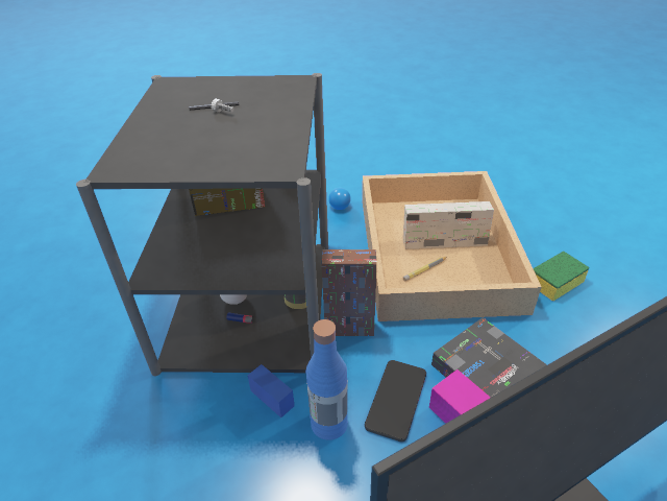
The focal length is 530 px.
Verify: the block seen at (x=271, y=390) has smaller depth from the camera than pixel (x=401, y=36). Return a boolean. true
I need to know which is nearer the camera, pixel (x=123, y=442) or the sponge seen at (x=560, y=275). pixel (x=123, y=442)
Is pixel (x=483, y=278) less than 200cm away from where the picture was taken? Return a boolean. true
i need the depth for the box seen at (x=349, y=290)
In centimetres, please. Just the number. 92.7
